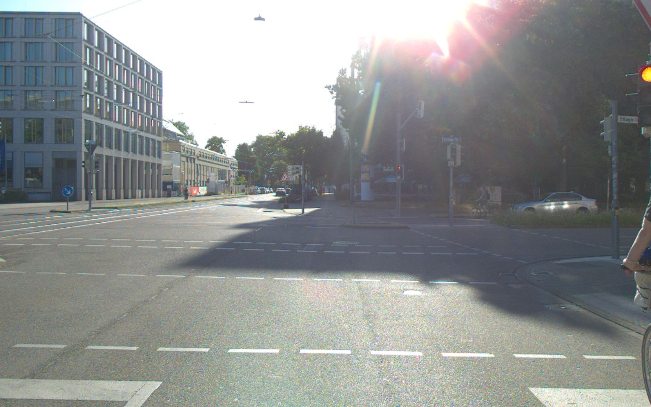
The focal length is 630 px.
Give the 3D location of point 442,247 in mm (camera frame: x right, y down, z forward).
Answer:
(3294, 1174, 17734)

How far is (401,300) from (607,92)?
38.6 meters

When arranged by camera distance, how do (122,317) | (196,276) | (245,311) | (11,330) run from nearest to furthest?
1. (11,330)
2. (122,317)
3. (245,311)
4. (196,276)

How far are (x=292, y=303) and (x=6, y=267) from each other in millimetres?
6578

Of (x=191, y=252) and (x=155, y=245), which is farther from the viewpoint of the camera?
(x=155, y=245)

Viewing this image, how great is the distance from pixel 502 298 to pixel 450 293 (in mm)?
832

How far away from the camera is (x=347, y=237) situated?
20450 mm

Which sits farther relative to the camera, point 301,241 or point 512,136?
point 512,136

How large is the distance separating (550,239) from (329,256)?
329 inches

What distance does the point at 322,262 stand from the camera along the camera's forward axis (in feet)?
45.6

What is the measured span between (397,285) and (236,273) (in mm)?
3146

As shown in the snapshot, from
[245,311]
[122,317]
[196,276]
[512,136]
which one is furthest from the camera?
[512,136]

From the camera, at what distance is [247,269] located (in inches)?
493

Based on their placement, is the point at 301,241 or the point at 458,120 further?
the point at 458,120

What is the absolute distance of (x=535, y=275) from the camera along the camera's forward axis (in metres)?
12.0

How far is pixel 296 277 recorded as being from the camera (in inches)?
450

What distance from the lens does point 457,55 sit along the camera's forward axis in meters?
43.3

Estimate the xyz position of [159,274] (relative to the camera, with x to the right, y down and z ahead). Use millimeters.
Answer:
(-2989, 1217, 11546)

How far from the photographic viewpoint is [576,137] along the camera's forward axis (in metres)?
42.2

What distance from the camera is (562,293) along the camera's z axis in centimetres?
999

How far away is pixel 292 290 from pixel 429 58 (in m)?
36.3

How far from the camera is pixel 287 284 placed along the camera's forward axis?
34.9 feet

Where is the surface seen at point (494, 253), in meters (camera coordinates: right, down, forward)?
(4.31, 1.23, 16.07)
